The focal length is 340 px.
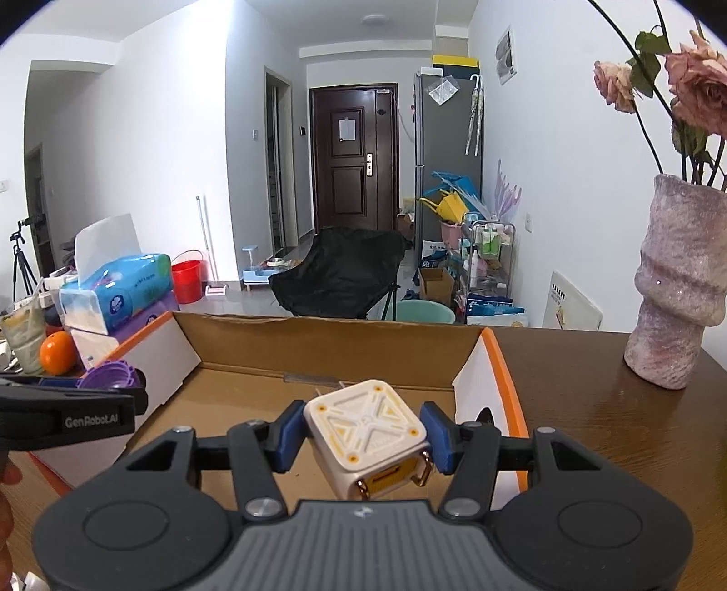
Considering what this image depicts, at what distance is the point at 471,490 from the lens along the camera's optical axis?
2.46 inches

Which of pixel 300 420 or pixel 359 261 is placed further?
pixel 359 261

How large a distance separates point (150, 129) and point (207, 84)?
0.663 metres

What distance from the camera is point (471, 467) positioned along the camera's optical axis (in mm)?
72

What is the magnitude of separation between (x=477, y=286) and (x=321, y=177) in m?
3.288

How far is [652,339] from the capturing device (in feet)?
0.958

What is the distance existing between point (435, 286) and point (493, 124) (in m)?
1.299

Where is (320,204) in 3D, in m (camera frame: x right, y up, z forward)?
(-0.625, 1.713, 4.451)

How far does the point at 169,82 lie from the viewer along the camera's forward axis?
6.215 feet

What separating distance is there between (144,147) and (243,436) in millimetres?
3249

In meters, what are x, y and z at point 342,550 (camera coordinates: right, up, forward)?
(-0.004, -0.035, 0.045)

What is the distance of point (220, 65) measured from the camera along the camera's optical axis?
184.5cm

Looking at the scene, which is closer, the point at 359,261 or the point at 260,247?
the point at 359,261

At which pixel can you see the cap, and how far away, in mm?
(109,373), 197 mm

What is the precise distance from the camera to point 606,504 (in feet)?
0.155

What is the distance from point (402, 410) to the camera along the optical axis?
0.126 meters

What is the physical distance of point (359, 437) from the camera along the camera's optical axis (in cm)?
11.5

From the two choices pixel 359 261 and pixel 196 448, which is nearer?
pixel 196 448
